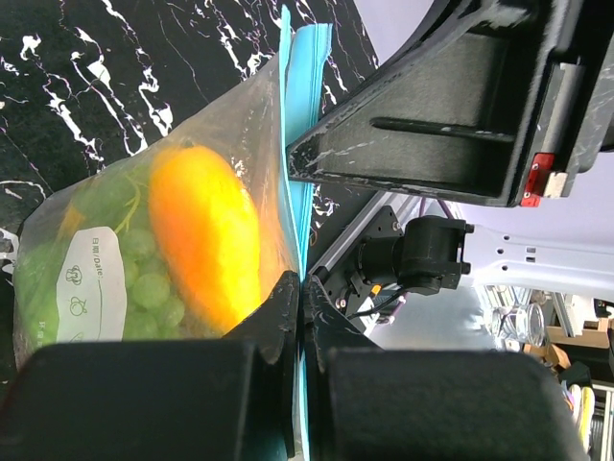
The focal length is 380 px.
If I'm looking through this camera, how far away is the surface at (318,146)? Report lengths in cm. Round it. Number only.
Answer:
13
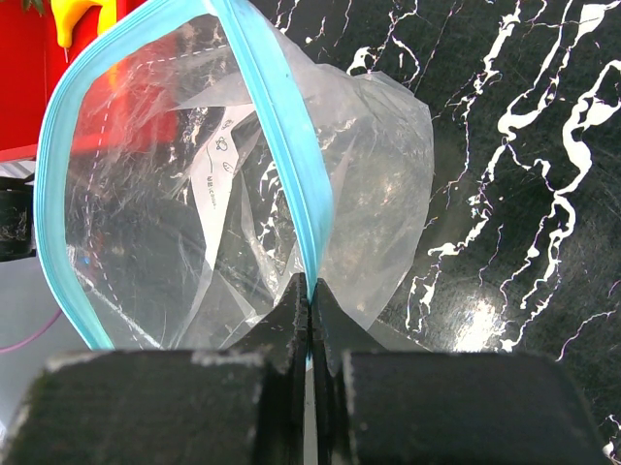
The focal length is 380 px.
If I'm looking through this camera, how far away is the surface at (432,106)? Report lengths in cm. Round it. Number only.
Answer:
29
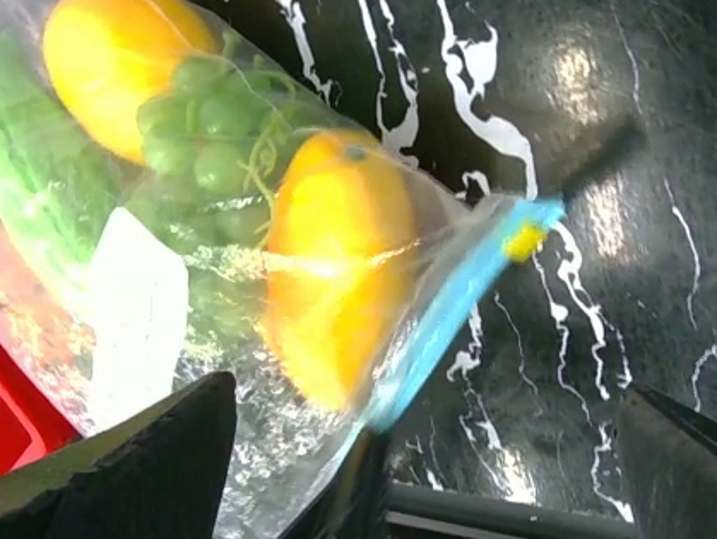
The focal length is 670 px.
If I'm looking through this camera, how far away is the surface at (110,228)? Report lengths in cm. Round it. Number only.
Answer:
25
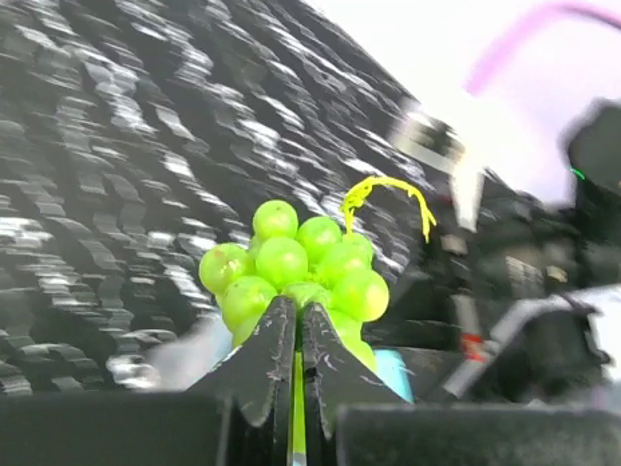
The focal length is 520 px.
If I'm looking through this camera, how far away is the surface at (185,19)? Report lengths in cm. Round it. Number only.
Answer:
77
